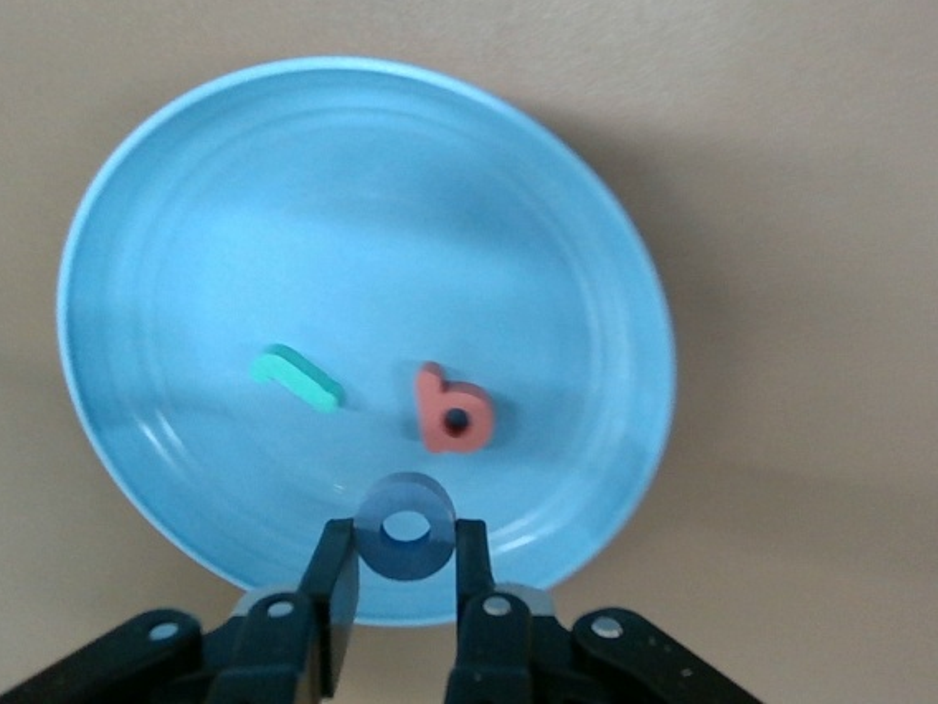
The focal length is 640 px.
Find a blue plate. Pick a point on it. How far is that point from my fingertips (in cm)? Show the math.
Where the fingertips would meet: pixel (404, 556), depth ≈ 16.4 cm
Blue plate: pixel (367, 215), depth ≈ 20.7 cm
Ahead = object depth − fingertip depth = 20.7 − 16.4 = 4.3 cm
Right of the fingertips ≈ -1.5 cm
Down from the fingertips ≈ -9.4 cm
Total distance = √(ahead² + right² + down²) = √(4.3² + (-1.5)² + (-9.4)²) = 10.4 cm
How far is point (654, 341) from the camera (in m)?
0.19
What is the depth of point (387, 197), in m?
0.20
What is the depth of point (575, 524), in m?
0.22
